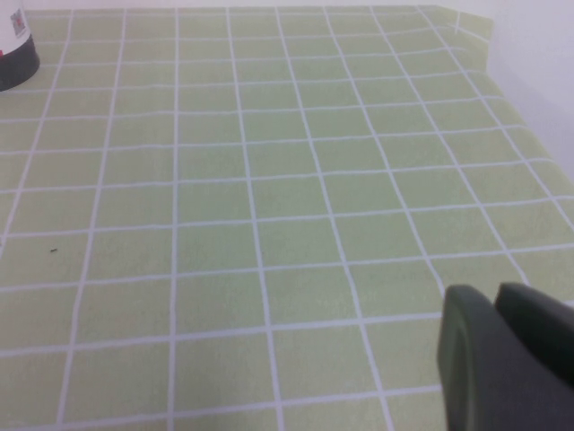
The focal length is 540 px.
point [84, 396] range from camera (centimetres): 25.7
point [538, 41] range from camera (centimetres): 47.3
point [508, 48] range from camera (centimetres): 50.8
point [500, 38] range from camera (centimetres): 51.8
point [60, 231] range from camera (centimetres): 33.2
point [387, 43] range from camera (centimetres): 51.3
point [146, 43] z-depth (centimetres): 49.7
